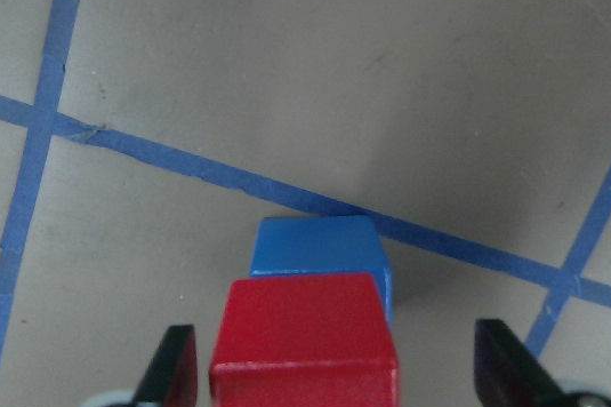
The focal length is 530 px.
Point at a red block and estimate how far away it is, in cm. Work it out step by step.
Location: (305, 354)
Edges: (216, 348), (393, 348)
Span in the image = 393 - 216 = 177 px
Physical span ≈ 4.7 cm
Distance from the camera = focal length * physical span / span in the image = 530 * 4.7 / 177 = 14.1 cm
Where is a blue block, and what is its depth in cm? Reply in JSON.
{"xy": [318, 245], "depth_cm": 20.0}
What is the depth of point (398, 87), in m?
0.21
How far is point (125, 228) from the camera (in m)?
0.23
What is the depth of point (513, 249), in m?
0.23
